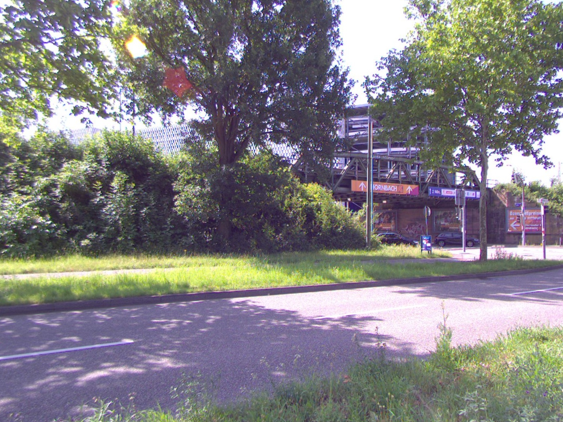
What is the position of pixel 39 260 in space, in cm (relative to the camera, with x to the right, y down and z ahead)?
(-912, 179, 1528)

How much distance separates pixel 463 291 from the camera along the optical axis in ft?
32.2

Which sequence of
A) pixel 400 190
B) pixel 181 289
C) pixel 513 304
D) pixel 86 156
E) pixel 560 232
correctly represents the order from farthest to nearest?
1. pixel 560 232
2. pixel 400 190
3. pixel 86 156
4. pixel 181 289
5. pixel 513 304

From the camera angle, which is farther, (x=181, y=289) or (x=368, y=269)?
(x=368, y=269)

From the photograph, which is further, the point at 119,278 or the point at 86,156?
the point at 86,156

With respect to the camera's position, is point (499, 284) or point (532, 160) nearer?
point (499, 284)

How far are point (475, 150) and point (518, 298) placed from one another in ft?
36.0

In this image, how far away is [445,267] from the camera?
14.3m

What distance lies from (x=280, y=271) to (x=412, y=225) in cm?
4363

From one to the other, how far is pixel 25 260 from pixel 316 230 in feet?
51.6

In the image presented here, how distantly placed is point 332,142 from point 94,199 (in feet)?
42.0

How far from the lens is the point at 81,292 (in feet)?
27.0

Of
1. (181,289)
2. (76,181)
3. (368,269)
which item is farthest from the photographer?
(76,181)

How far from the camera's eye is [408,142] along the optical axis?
20732 millimetres

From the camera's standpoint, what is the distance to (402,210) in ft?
171

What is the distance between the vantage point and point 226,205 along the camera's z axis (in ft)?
70.7

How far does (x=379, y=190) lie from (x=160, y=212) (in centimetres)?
2406

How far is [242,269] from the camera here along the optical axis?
12.1 meters

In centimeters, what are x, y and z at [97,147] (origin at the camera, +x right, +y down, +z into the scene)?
(-1095, -362, 2424)

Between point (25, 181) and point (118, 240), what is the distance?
20.9 ft

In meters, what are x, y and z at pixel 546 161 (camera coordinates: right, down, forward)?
(12.99, -2.33, 19.31)

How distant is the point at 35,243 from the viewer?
17.7 m

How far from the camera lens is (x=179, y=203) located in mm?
24783
